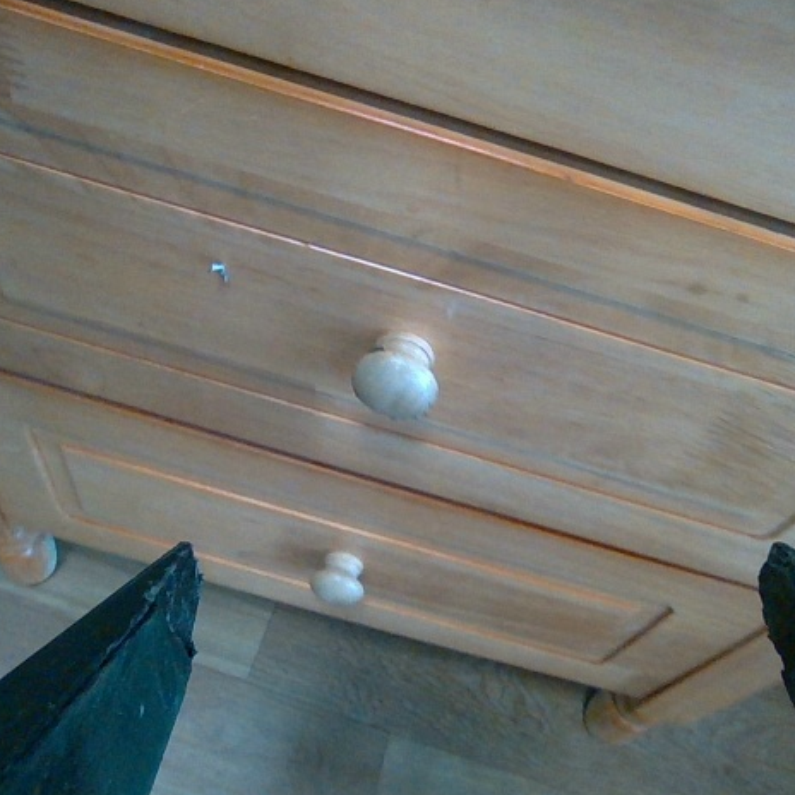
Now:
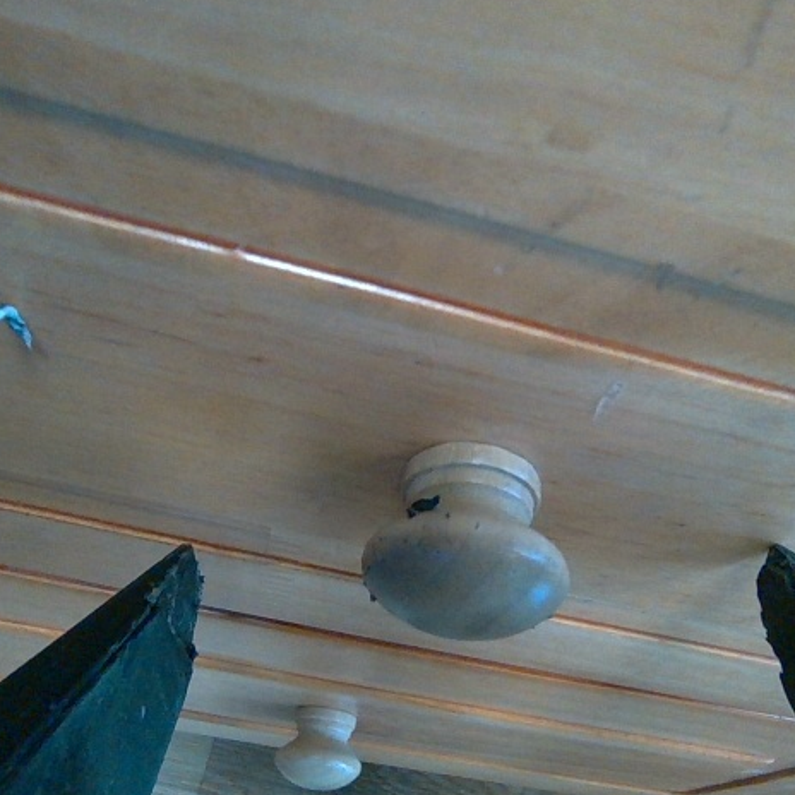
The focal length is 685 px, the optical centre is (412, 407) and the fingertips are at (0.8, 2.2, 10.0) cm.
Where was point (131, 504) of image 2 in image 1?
[250, 371]
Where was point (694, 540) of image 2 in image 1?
[509, 390]
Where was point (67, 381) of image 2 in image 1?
[236, 299]
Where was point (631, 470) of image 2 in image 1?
[469, 347]
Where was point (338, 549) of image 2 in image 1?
[347, 400]
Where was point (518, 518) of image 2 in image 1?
[417, 360]
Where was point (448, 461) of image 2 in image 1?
[391, 337]
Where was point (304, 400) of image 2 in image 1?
[332, 309]
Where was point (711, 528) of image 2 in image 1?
[514, 381]
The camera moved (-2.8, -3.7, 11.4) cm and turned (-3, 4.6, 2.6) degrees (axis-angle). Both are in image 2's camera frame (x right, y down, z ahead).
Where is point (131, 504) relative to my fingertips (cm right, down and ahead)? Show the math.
Same point in image 1: (250, 371)
Lens distortion: small
With the camera's turn undone = (250, 371) rotated by (3, -4.6, -2.6) degrees = (188, 343)
Shift in y = 343 - 504 = -161 px
Pixels from centre = 343 - 407 = -64 px
Depth = (focal length * move down - pixels from centre * move ahead) / shift = (685 * (-3.7) - (-64) * 11.4) / (-161) = (-2534.5 - (-729.6)) / (-161) = -1804.9 / (-161) = 11.2 cm
Right of the camera = (x - centre x) * depth / focal length = (131 - 412) * 11.2 / 685 = -4.6 cm
Down from the camera = (y - centre y) * depth / focal length = (504 - 407) * 11.2 / 685 = 1.6 cm
From the fingertips = (right, down, depth) - fingertips = (-4.6, 1.6, 11.2) - (0.8, 2.2, 10.0) = (-5.4, -0.6, 1.2) cm
Would closing now pinch that exact spot? no
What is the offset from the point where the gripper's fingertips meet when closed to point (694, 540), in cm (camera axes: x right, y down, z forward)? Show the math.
Same point in image 1: (509, 390)
Lens distortion: small
With the camera's turn undone = (509, 390) rotated by (3, -4.6, -2.6) degrees = (452, 351)
Shift in x = 452 - 694 = -242 px
Pixels from centre = 452 - 412 = 40 px
Depth = (focal length * move right - pixels from centre * move ahead) / shift = (685 * (-2.8) - 40 * 11.4) / (-242) = (-1918 - 456) / (-242) = -2374 / (-242) = 9.8 cm
Right of the camera = (x - centre x) * depth / focal length = (694 - 412) * 9.8 / 685 = 4.0 cm
Down from the camera = (y - centre y) * depth / focal length = (540 - 407) * 9.8 / 685 = 1.9 cm
From the fingertips = (right, down, depth) - fingertips = (4.0, 1.9, 9.8) - (0.8, 2.2, 10.0) = (3.2, -0.3, -0.2) cm
Would closing now pinch that exact spot? maybe
